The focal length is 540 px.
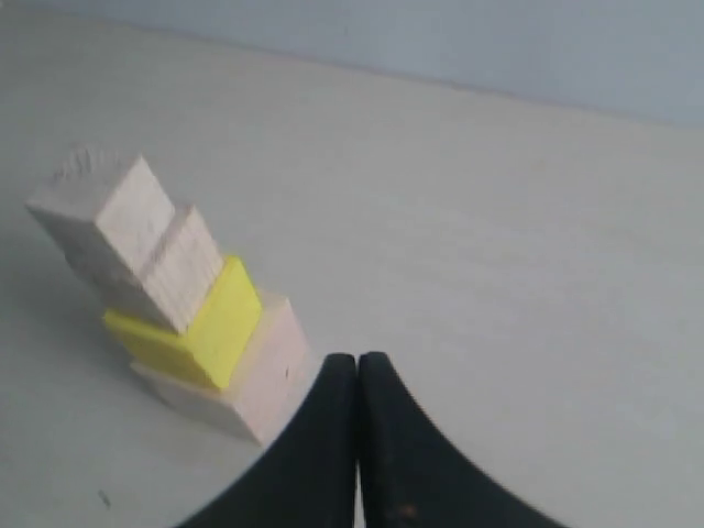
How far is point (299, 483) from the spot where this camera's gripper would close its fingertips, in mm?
51

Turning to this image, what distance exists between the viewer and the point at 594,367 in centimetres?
40.4

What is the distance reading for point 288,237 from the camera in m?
0.51

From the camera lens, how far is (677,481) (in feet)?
1.16

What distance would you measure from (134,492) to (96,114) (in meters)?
0.45

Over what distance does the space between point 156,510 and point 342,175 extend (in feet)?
1.09

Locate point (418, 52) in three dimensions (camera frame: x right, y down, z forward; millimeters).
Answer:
(73, -204, 585)

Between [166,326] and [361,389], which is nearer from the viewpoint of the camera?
[361,389]

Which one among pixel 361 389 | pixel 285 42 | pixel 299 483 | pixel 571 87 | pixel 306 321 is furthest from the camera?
pixel 285 42

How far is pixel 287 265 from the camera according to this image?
19.45 inches

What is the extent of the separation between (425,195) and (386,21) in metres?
0.20

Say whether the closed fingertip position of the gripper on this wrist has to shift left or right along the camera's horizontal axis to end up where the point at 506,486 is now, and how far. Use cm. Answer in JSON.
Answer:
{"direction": "right", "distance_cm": 10.3}

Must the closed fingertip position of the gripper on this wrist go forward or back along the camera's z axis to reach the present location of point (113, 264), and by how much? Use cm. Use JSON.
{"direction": "forward", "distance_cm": 13.8}

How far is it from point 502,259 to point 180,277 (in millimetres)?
287

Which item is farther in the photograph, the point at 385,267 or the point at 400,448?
the point at 385,267

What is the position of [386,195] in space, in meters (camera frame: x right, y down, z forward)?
(0.035, -0.045, 0.527)

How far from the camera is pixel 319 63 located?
66.2 cm

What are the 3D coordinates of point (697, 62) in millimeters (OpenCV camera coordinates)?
(294, -152, 462)

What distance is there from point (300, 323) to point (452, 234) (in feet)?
0.52

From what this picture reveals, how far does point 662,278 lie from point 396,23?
0.35 m

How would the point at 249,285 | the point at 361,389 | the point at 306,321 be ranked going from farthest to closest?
the point at 306,321 > the point at 249,285 > the point at 361,389

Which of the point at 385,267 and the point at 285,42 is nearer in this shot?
the point at 385,267

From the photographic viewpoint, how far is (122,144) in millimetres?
624

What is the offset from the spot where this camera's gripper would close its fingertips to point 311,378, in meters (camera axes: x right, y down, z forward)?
(-0.032, 0.074, 0.308)

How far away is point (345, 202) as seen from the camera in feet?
1.73

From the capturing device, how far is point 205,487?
391 millimetres

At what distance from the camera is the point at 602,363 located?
405mm
